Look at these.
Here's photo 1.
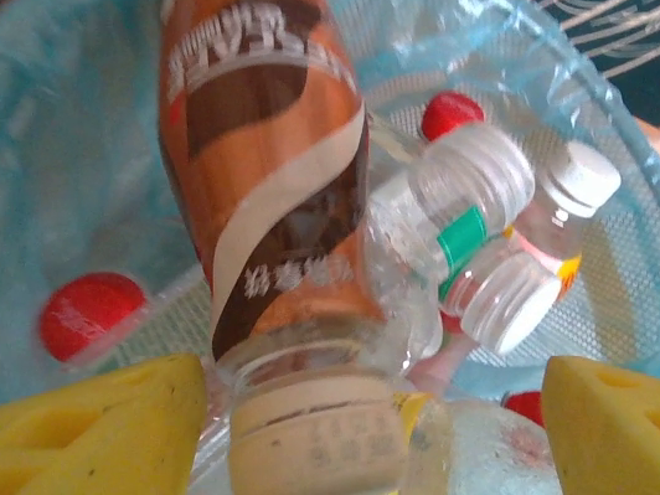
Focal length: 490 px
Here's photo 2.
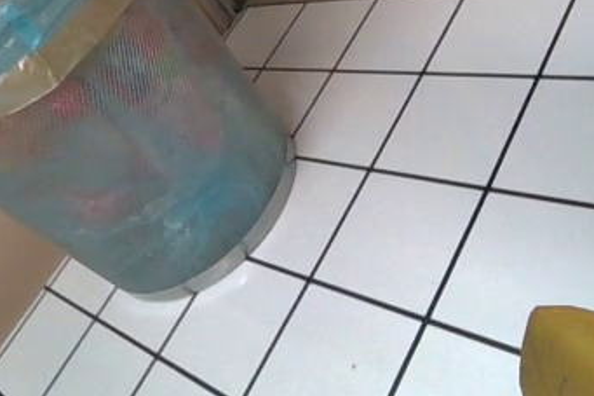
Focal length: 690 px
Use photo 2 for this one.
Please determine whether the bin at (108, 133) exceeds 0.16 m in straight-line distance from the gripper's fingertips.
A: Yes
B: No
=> A: Yes
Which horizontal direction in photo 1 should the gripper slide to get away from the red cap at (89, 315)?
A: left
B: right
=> B: right
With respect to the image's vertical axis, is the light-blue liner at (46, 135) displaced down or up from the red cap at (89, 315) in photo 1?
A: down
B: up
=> B: up
